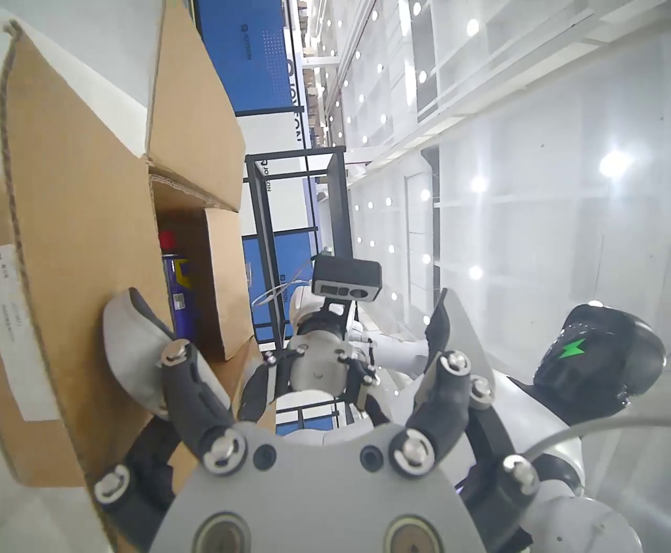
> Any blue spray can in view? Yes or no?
yes
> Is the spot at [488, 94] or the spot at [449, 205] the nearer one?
the spot at [488, 94]
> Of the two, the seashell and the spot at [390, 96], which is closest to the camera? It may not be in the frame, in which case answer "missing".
missing
